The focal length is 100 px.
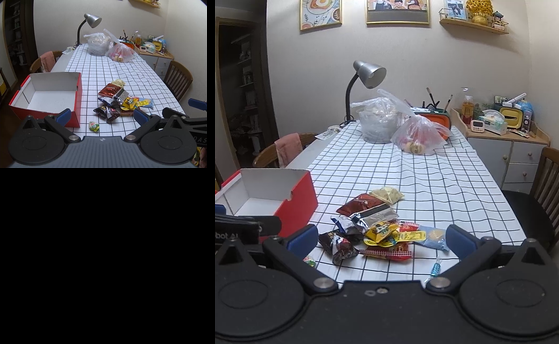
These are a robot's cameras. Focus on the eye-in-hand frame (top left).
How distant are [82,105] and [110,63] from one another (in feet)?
1.434

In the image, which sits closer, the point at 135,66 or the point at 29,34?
the point at 135,66

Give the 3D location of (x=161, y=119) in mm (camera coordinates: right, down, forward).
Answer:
(62, 35, 82)

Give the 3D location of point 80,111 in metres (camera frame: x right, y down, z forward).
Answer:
(-0.088, 0.105, 0.382)

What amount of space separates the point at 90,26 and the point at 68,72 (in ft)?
2.040

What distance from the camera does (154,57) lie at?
1.000 metres

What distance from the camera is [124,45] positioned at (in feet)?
2.341

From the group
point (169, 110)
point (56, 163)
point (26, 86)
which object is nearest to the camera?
point (56, 163)

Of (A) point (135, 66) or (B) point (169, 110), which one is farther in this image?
(A) point (135, 66)

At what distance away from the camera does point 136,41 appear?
0.993m

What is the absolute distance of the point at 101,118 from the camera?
14.30 inches

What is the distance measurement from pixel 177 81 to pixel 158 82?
714 millimetres

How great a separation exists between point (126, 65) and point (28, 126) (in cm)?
74.8

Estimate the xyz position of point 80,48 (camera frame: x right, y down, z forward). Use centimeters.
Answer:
(-22.4, -38.5, 93.1)

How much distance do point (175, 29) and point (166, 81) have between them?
2.550 feet

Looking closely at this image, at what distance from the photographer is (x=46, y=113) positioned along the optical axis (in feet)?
0.793

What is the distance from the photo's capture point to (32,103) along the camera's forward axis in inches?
14.80

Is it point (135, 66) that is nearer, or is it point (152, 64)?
point (135, 66)

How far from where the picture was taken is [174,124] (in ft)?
0.217

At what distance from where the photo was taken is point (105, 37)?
79.6 centimetres

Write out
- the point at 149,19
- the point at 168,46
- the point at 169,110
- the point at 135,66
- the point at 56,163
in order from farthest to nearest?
1. the point at 168,46
2. the point at 149,19
3. the point at 135,66
4. the point at 169,110
5. the point at 56,163

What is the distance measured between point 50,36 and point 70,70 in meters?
0.769

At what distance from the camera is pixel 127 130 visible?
0.328 meters
